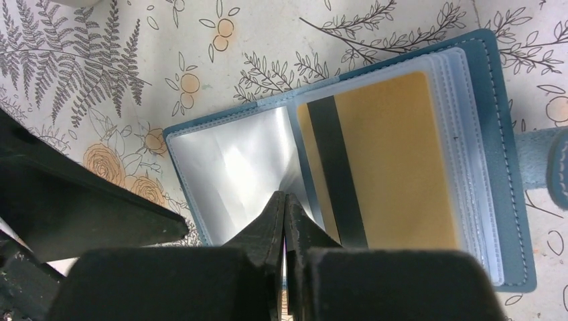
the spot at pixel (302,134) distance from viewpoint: 131 mm
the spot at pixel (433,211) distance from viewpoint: 112 mm
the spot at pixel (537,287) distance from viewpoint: 123 mm
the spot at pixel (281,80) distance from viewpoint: 144 mm
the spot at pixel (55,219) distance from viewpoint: 133 mm
